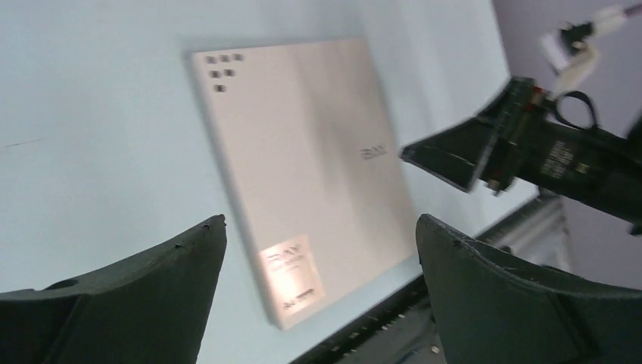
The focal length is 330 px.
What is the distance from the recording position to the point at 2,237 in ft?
0.865

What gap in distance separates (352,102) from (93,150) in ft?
0.973

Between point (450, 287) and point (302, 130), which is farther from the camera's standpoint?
point (302, 130)

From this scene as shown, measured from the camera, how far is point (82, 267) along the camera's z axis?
288 mm

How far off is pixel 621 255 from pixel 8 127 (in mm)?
930

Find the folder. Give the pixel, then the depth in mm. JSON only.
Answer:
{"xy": [303, 167], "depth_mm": 397}

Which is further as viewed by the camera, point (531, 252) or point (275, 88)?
point (531, 252)

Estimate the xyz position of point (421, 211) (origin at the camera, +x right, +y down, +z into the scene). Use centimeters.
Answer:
(14.8, 4.5, 49.2)

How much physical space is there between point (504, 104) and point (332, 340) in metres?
0.330

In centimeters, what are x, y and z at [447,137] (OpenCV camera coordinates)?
(11.4, -4.1, 29.9)

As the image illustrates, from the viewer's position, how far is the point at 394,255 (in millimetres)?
458

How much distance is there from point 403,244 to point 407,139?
0.154 meters

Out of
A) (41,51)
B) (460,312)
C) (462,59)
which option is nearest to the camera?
(460,312)

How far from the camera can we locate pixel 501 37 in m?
0.651

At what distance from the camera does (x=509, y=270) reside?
84 millimetres

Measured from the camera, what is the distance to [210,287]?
0.129m

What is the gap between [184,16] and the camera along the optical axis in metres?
0.340

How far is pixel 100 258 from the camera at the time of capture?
0.295m
